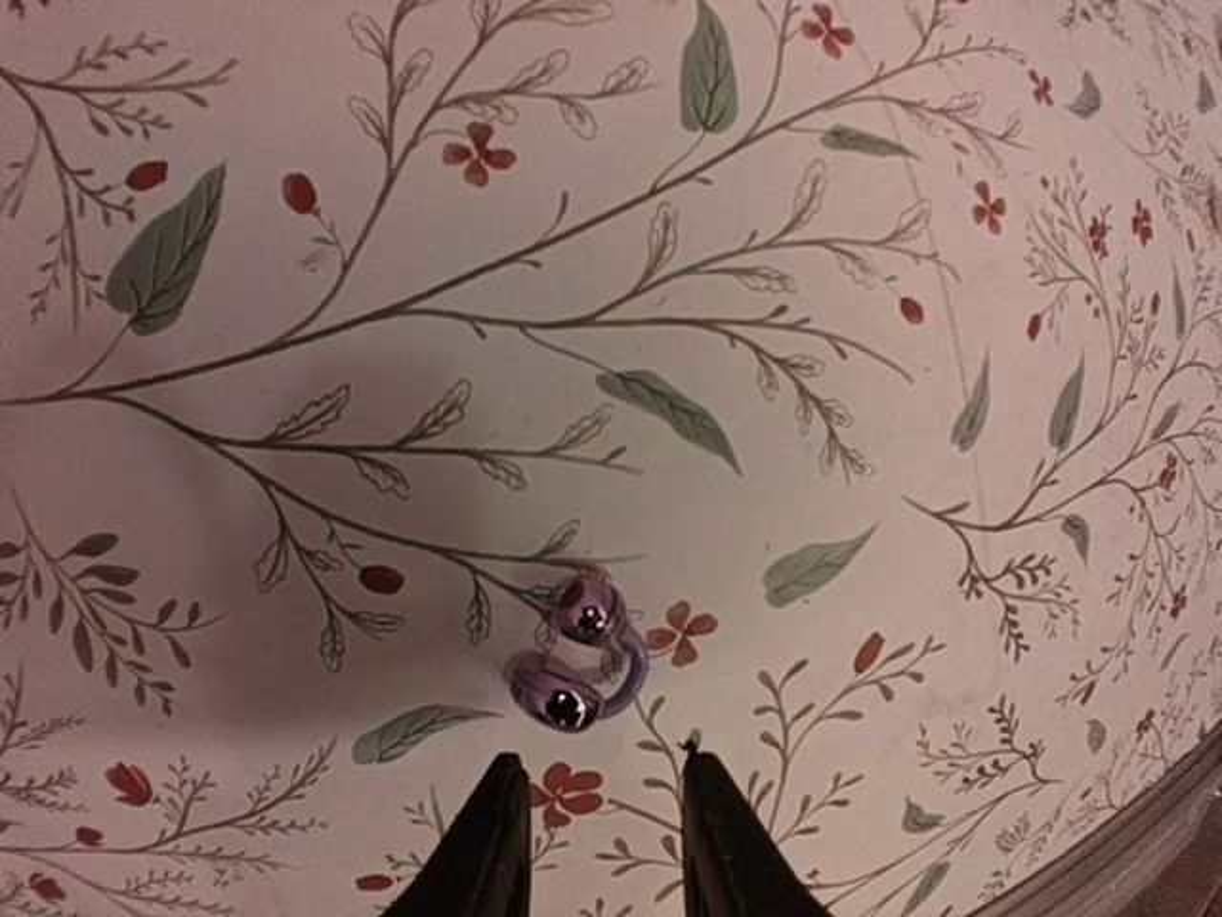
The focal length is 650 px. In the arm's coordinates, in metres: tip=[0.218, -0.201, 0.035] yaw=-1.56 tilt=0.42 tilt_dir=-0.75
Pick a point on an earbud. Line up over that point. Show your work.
Earbud: at (566, 705)
Where the gripper would land: (562, 690)
Offset right in the picture ≈ 0.000 m
Offset up in the picture ≈ -0.003 m
Picture right, in the arm's axes = (cos(yaw), sin(yaw)) = (cos(-1.56), sin(-1.56)) = (0.011, -1.000)
Picture up, in the arm's axes = (-sin(yaw), cos(yaw)) = (1.000, 0.011)
Move = offset right × picture right + offset up × picture up = 0.000 × (0.011, -1.000) + (-0.003) × (1.000, 0.011) = (-0.003, 0.000) m
Target = tip + move = (0.218, -0.201) + (-0.003, 0.000) = (0.215, -0.201) m
Length of the move = √((-0.003)² + 0.000²) = 0.003 m
Lined up to begin with (within 0.02 m)? 0.003 < 0.02, so yes
